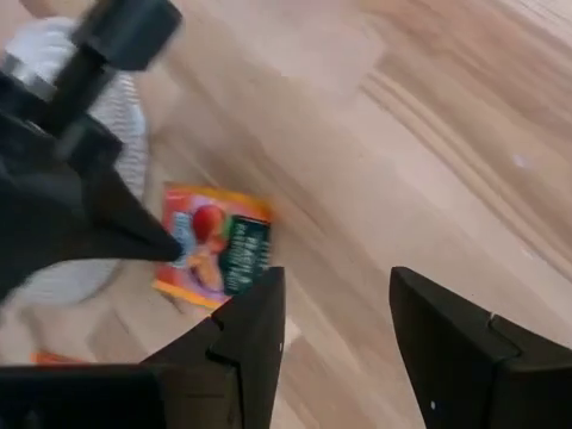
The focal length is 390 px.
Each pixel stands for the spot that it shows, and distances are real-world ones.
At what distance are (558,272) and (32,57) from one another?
0.347 meters

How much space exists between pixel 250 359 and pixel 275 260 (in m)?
0.128

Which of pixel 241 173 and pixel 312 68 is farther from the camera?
pixel 241 173

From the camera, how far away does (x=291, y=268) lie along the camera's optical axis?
0.618 ft

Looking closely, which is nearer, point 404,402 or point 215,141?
point 404,402

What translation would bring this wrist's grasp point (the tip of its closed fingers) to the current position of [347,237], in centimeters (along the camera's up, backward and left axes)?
(0.8, -6.6, -1.1)

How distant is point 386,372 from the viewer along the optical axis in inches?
6.52

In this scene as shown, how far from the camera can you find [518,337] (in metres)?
0.063

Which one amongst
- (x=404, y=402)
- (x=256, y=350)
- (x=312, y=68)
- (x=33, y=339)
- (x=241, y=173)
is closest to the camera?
(x=256, y=350)

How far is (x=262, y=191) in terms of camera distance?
0.645 ft

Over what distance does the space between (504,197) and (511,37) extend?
0.061 meters

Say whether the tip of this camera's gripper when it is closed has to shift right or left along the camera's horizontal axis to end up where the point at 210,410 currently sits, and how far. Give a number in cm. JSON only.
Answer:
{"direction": "left", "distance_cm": 2.6}

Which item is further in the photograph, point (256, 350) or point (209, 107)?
point (209, 107)

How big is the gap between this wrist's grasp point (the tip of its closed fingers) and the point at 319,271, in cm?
7.3

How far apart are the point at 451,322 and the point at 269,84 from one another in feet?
0.515

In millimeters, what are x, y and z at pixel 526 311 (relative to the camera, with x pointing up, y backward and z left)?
(-37, -139, -91)

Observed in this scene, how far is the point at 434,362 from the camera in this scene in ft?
0.249

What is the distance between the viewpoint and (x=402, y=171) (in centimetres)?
16.2

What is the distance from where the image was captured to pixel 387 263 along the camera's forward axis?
0.165 m

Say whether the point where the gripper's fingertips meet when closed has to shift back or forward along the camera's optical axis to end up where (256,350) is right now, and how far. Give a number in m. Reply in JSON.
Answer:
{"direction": "back", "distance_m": 0.039}

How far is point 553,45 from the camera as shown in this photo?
13.5cm

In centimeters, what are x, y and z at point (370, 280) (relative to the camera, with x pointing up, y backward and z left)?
(-2.9, -16.9, -3.7)

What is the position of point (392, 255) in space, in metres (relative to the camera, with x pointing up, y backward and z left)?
(-0.018, -0.164, -0.046)

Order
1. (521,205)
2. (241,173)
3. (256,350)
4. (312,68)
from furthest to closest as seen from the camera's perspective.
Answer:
1. (241,173)
2. (312,68)
3. (521,205)
4. (256,350)

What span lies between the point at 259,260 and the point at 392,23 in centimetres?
12.6

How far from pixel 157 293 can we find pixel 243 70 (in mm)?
137

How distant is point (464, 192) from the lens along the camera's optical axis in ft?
0.492
